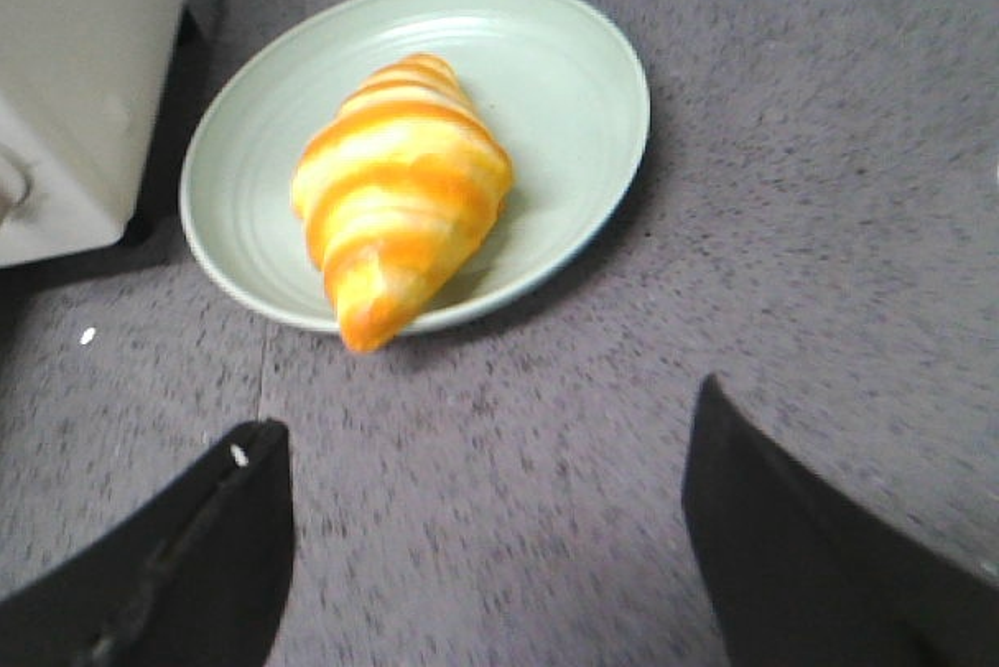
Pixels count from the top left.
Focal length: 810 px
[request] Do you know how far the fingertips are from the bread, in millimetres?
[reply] 169mm
